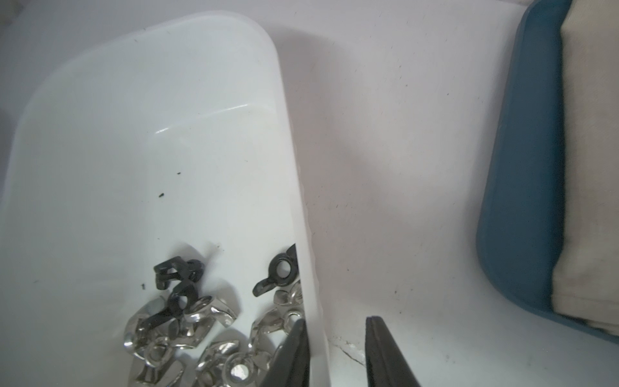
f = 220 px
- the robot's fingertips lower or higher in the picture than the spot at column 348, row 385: higher
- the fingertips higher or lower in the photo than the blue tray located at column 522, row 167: lower
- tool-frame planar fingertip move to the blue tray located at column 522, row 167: right: 133 mm; up: 41 mm
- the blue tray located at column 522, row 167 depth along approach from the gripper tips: 77 mm
